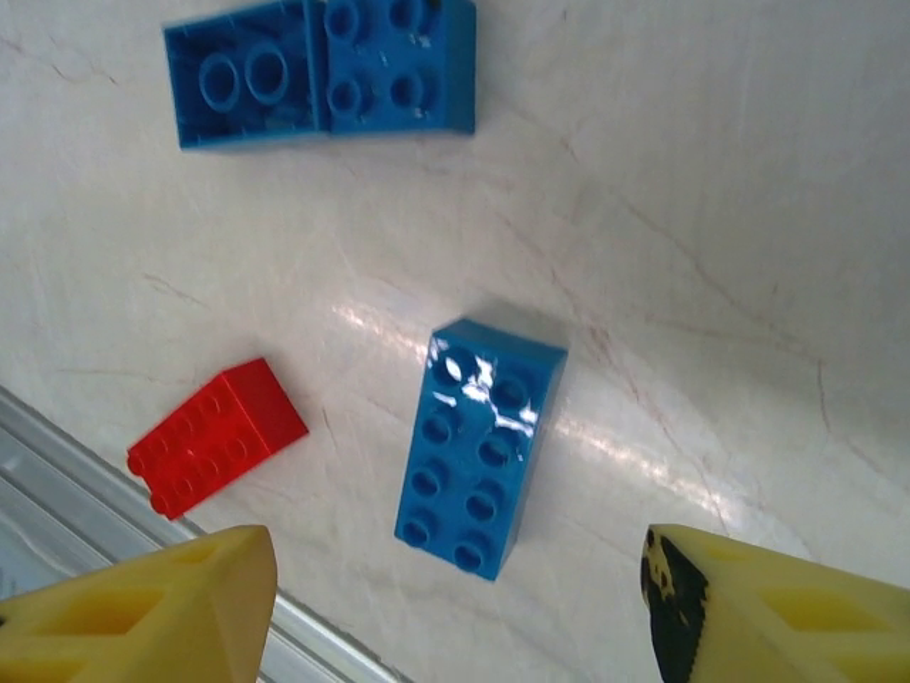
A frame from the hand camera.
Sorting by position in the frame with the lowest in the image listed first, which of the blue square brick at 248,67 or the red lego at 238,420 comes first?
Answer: the red lego
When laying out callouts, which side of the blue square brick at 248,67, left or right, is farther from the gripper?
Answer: left
